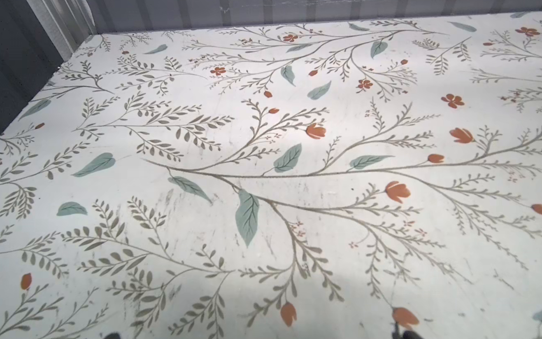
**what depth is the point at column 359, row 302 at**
Close to 14.0 cm.

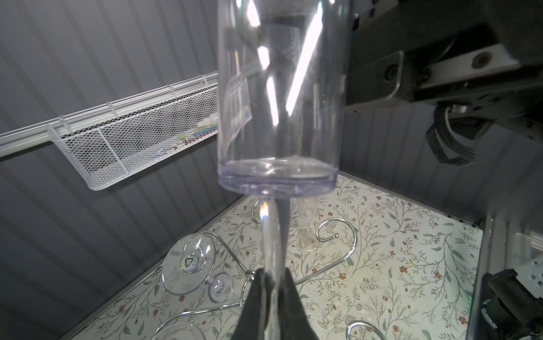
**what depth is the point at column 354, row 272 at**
Close to 52.9 cm.

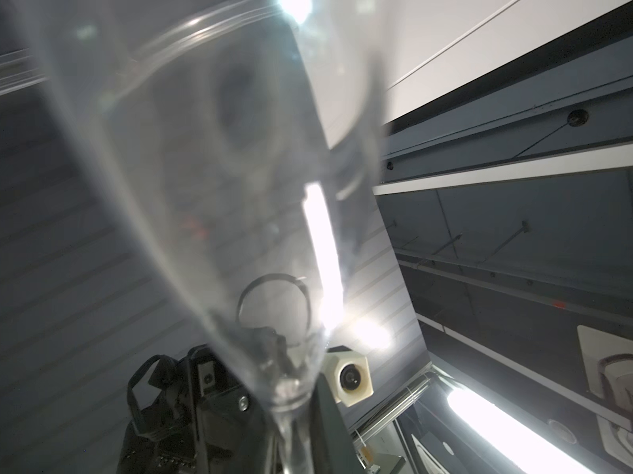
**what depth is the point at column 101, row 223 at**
Close to 47.8 cm.

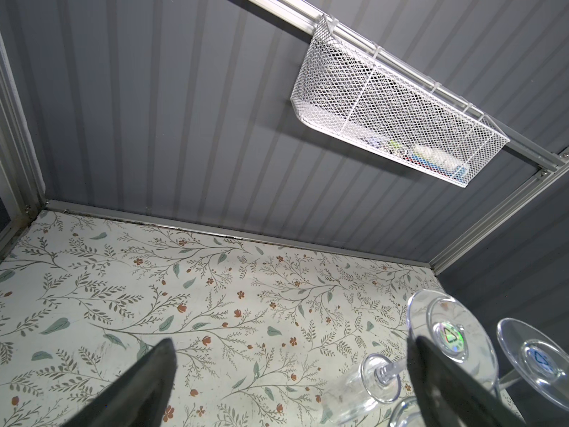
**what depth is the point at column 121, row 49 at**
Close to 37.4 cm.

